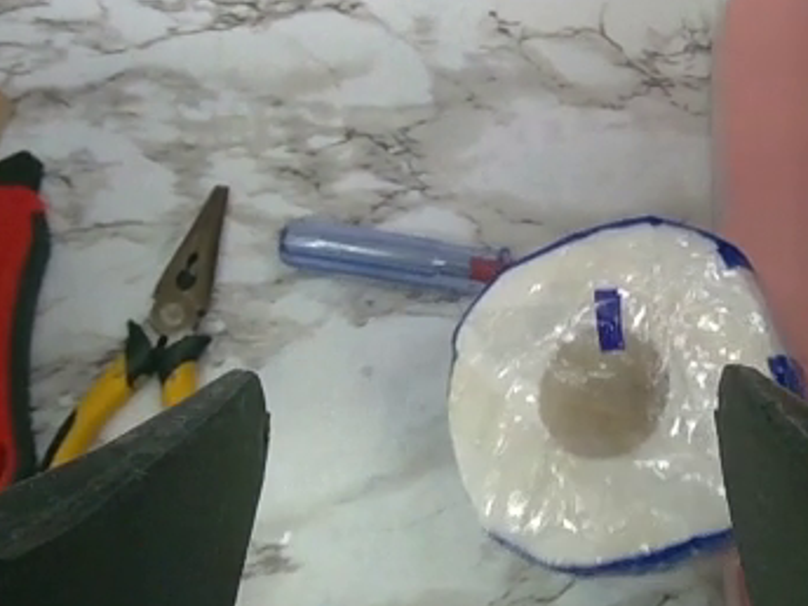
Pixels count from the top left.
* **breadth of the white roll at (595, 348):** 10.2 cm
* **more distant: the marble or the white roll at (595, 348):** The marble
